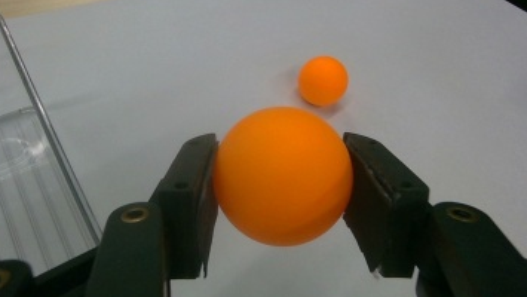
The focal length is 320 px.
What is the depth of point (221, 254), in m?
0.19
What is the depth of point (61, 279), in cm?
6.2
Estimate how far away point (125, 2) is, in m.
0.31
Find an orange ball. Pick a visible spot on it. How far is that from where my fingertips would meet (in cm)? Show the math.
Where the fingertips would meet: pixel (275, 161), depth ≈ 11.4 cm
Orange ball: pixel (284, 167), depth ≈ 6.9 cm
Forward = object depth − fingertip depth = 6.9 − 11.4 = -4.5 cm
Right of the fingertips ≈ -0.2 cm
Down from the fingertips ≈ -0.2 cm
Total distance = √(forward² + right² + down²) = √((-4.5)² + (-0.2)² + (-0.2)²) = 4.5 cm
